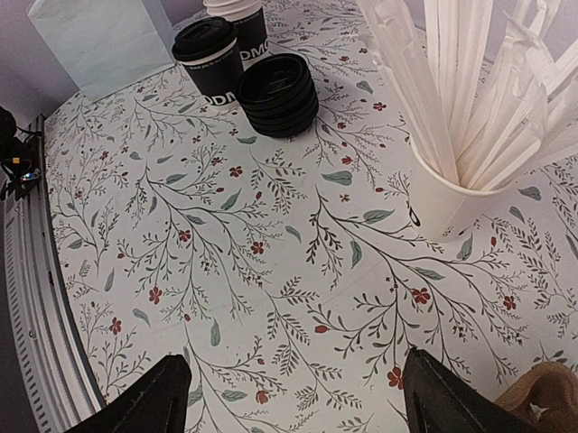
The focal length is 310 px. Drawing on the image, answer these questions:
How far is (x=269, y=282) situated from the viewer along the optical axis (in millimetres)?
284

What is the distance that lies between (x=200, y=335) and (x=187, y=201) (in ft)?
0.515

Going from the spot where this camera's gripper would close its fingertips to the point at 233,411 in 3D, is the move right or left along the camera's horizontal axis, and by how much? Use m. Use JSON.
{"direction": "left", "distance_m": 0.051}

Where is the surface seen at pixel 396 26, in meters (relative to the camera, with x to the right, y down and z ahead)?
(0.044, -0.078, 0.106)

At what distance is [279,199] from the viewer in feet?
1.073

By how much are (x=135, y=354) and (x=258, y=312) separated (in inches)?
5.59

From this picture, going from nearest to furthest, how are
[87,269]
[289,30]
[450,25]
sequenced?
[450,25], [87,269], [289,30]

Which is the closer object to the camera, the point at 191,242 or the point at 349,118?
the point at 191,242

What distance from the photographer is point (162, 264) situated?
315 millimetres

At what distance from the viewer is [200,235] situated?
324 mm

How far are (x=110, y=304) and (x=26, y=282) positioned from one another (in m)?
0.199

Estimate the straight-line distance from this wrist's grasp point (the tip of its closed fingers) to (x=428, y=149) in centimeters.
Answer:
15.0

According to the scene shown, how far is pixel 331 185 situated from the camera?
1.065ft

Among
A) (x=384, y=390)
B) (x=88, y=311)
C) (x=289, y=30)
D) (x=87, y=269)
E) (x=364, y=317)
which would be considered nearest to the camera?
(x=384, y=390)

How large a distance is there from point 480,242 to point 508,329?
9.0cm

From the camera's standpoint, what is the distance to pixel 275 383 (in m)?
0.237

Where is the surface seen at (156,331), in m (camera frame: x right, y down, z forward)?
(-0.136, 0.120, 0.278)

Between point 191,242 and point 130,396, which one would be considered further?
point 191,242

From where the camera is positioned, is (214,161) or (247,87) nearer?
(247,87)

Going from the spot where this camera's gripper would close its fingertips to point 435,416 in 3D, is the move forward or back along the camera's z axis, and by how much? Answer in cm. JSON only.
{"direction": "back", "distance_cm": 3.0}

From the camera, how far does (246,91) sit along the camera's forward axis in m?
0.338

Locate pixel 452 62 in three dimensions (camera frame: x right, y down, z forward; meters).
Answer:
(0.110, -0.103, 0.171)

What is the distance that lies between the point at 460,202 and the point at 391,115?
20.5cm

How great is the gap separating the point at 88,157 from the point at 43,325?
0.935 feet

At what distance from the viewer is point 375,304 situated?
0.841 ft

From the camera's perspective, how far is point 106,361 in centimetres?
26.9

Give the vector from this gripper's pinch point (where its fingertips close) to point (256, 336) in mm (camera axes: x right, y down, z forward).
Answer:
(-31, 58, 168)
